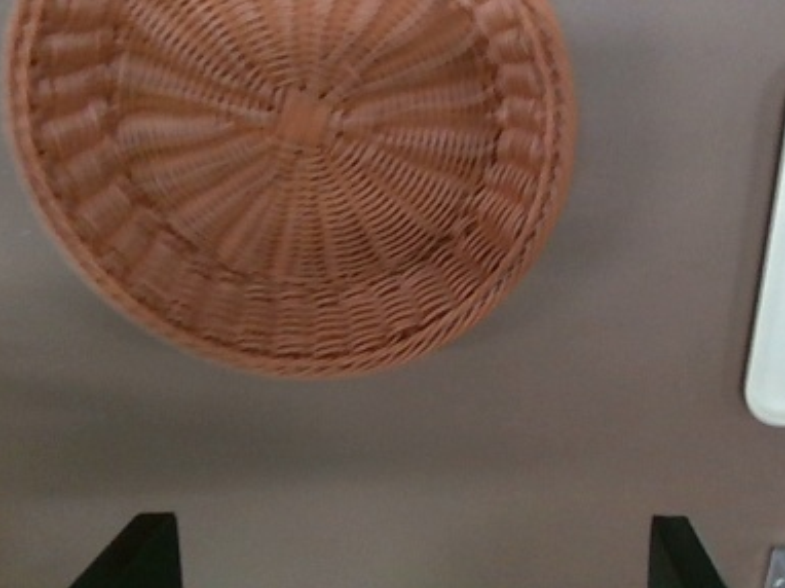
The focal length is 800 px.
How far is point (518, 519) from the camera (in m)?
0.61
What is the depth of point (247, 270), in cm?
49.1
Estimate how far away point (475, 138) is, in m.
0.47
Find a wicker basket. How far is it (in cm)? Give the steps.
Position in the image: (294, 105)
Edge pixels: (9, 99), (572, 99)
Size in pixels = 572 - 9 = 563 px
Physical size ≈ 28.7 cm
Depth = focal length × physical size / size in pixels = 800 × 28.7 / 563 = 40.8 cm
